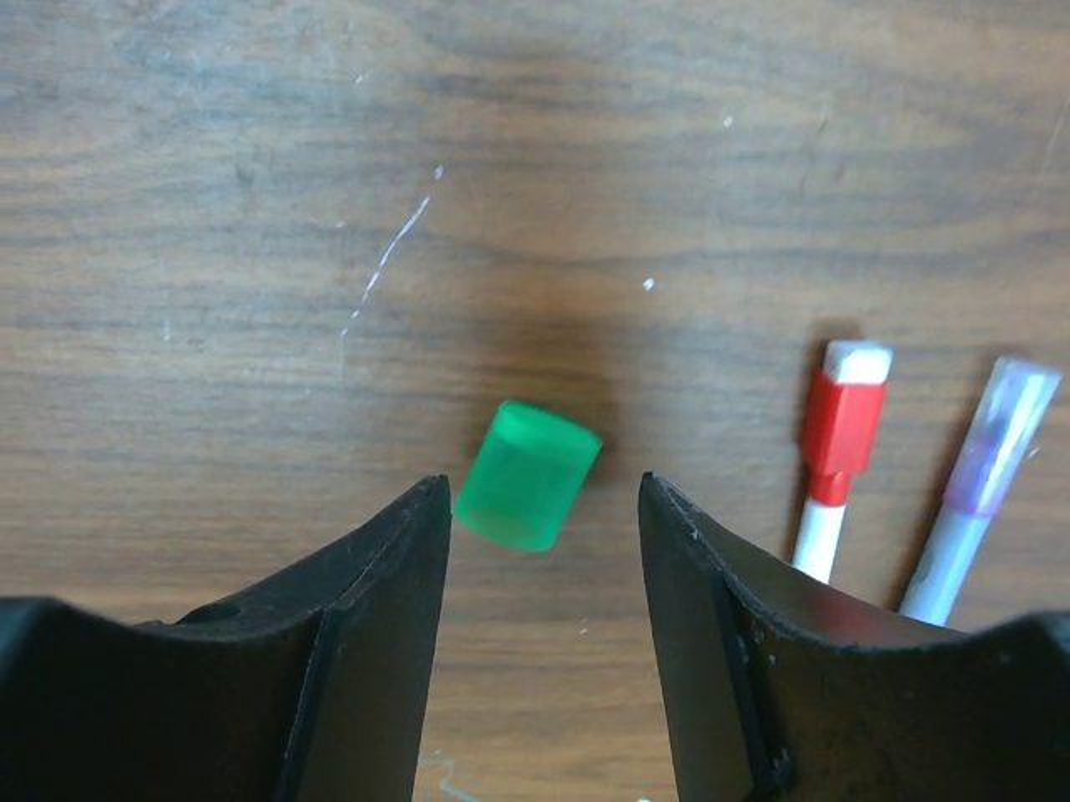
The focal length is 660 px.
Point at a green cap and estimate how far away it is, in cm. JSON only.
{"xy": [537, 455], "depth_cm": 15.5}
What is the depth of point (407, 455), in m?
0.166
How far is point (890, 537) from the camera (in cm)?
17.9
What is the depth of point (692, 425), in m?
0.164
